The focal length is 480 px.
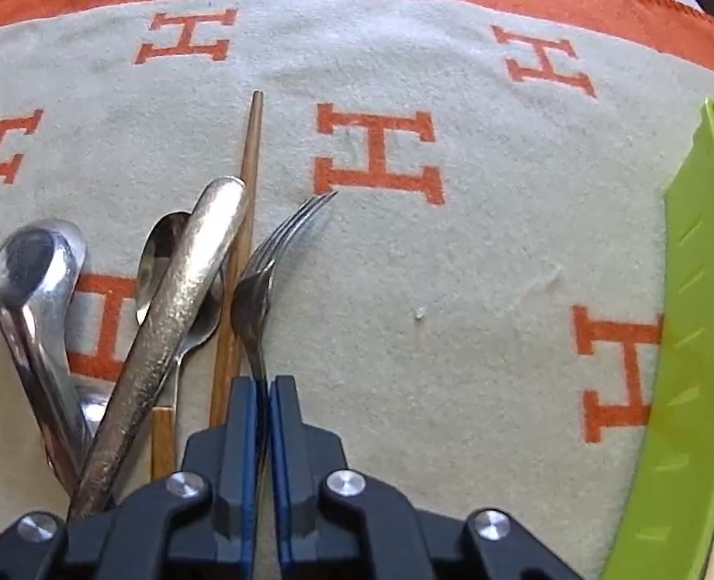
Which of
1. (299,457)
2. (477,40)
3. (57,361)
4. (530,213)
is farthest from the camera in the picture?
(477,40)

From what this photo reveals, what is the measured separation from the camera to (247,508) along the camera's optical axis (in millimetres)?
73

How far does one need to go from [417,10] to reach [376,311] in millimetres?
161

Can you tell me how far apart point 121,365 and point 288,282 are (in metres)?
0.059

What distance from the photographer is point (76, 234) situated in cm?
14.6

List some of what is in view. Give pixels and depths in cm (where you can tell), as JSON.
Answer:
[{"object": "hammered steel handle", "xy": [174, 307], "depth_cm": 12.6}, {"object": "small spoon", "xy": [166, 244], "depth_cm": 13.9}, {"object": "H-patterned cloth", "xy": [414, 244], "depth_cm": 15.5}, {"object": "fork", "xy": [271, 260], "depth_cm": 14.8}, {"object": "wooden chopstick", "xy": [247, 175]}, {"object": "steel ladle", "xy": [30, 291], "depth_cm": 11.6}]

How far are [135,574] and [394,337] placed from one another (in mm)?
102

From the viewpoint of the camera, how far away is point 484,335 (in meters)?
0.144

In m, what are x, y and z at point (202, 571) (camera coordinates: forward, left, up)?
(0.064, 0.022, -0.046)

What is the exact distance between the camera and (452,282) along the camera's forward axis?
151mm

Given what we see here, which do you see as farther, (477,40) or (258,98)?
(477,40)

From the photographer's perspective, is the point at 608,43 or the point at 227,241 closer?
the point at 227,241

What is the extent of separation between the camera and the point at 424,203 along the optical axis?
0.532 feet

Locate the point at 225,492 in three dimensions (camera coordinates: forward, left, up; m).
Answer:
(0.074, 0.021, -0.035)

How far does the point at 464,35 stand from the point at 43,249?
0.204 metres

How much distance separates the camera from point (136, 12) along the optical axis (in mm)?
205

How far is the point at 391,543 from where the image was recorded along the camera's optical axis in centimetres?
6.7

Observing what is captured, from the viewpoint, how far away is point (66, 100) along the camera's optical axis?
0.177 metres
